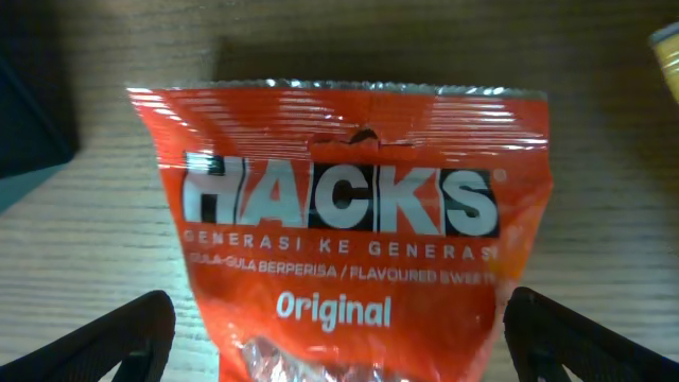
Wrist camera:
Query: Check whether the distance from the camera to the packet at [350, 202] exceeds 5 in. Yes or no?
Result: no
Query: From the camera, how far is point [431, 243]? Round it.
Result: 3 in
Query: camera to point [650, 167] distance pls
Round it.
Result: 4 in
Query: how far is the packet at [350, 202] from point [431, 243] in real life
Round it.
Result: 1 in
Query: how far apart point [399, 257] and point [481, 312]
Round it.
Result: 1 in
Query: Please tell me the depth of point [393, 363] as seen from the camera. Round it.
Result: 3 in
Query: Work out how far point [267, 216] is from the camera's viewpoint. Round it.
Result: 4 in
